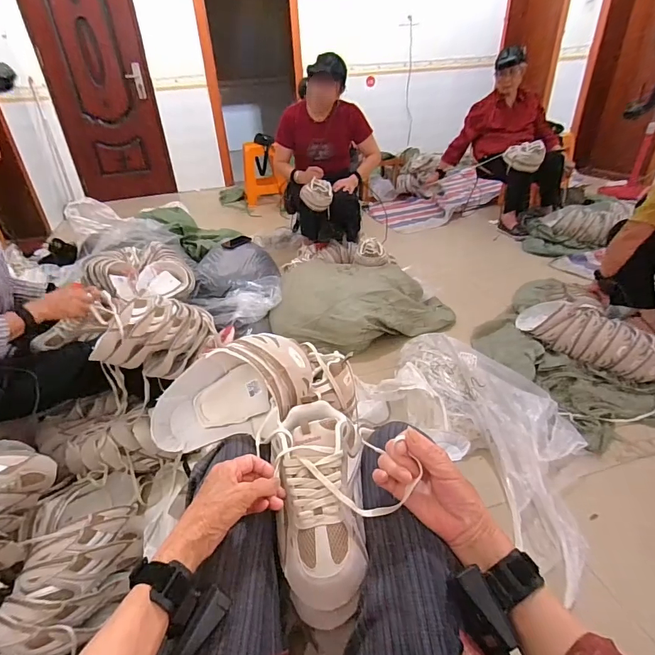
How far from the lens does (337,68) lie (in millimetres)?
1758

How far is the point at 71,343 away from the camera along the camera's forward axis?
1031 millimetres

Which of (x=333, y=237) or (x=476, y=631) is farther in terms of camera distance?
(x=333, y=237)

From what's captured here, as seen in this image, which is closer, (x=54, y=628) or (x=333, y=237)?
(x=54, y=628)

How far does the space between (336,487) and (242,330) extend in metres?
1.11

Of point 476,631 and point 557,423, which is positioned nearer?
point 476,631

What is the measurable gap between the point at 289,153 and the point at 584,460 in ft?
5.83

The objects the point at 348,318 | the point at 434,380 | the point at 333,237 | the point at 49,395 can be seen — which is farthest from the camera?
the point at 333,237

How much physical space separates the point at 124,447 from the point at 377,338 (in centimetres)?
92.7

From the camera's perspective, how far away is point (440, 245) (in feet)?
8.20

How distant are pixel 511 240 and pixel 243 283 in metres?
1.52

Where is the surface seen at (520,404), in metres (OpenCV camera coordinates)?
(0.543, 0.217, 1.150)

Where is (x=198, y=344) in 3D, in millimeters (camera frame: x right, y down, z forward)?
(-343, 46, 1066)

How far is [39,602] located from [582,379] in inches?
57.53

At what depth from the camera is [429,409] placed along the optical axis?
1.08 m

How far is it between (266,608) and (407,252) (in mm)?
2338

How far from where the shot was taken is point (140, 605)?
12.58 inches

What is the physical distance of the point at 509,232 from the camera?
2.34 m

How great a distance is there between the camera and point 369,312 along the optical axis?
1482mm

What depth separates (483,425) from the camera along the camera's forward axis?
108.8 centimetres

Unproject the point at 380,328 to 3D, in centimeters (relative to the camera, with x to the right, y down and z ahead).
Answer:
(19.4, 0.4, 149.2)

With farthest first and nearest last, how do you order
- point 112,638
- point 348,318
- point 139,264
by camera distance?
point 139,264, point 348,318, point 112,638

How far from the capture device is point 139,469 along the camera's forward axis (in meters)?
0.98
